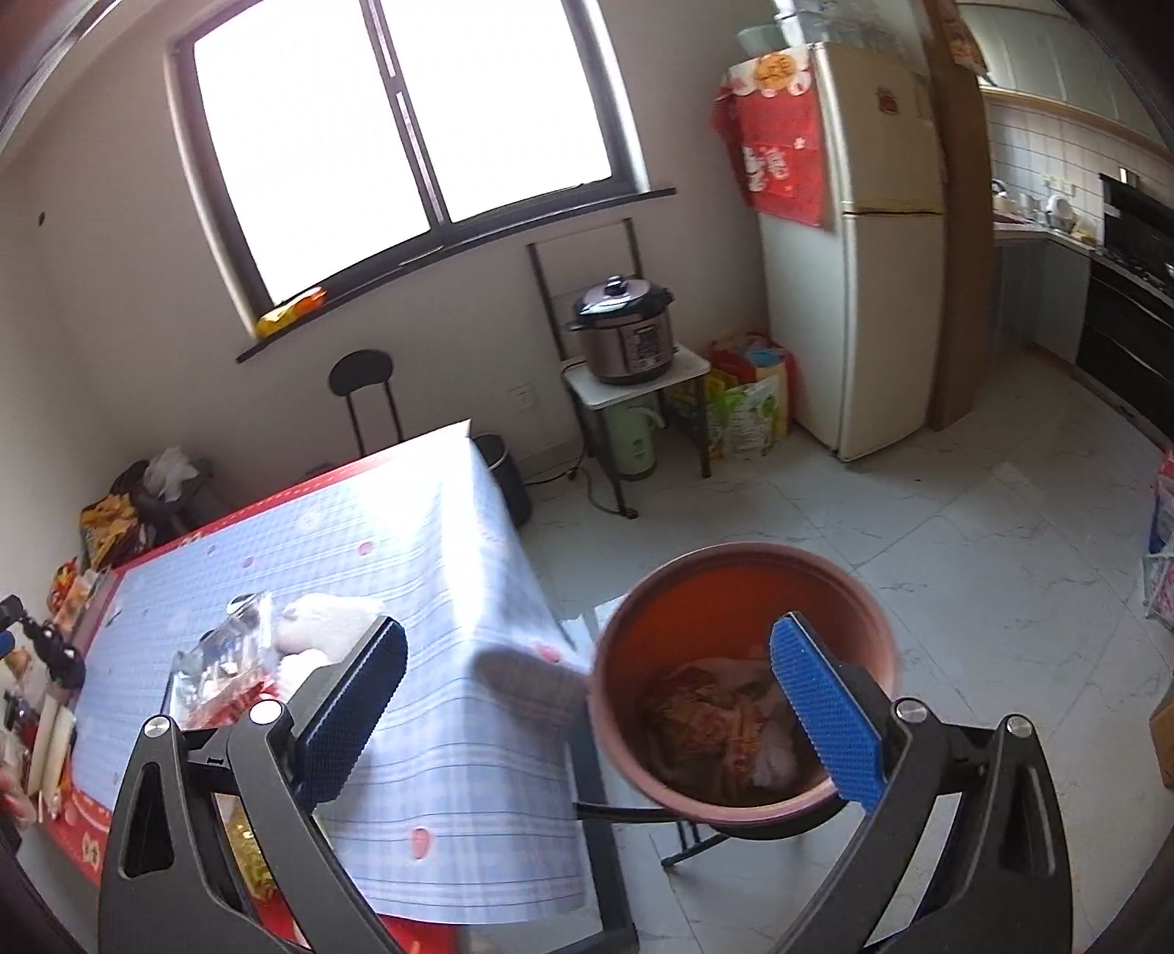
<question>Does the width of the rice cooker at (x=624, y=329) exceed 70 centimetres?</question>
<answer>no</answer>
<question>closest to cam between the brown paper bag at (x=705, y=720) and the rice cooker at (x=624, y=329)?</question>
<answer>The brown paper bag is closer to the camera.</answer>
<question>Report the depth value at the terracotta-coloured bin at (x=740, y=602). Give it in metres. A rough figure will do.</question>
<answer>Around 0.43 metres.</answer>
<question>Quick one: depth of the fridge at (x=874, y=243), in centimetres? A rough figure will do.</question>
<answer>About 92 centimetres.</answer>
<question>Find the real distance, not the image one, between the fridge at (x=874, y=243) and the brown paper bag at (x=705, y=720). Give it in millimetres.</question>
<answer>Close to 1249 millimetres.</answer>
